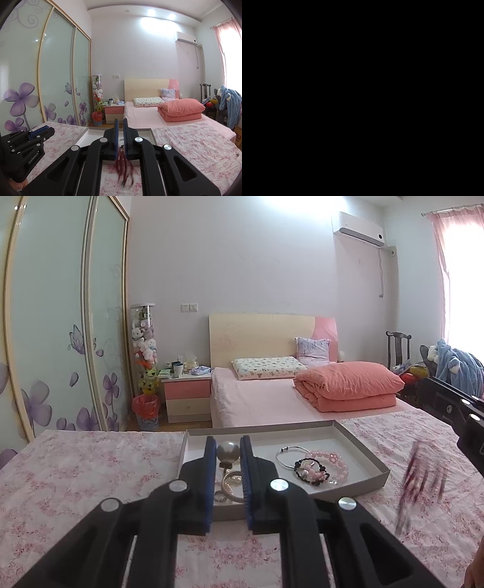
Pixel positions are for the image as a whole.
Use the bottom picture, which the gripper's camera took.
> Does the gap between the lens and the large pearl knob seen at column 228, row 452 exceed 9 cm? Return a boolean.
True
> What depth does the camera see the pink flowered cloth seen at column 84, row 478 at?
29.6 cm.
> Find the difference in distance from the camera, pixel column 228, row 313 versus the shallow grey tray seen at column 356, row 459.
Around 181.6 cm, I think.
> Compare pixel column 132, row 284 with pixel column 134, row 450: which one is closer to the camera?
Pixel column 134, row 450 is in front.
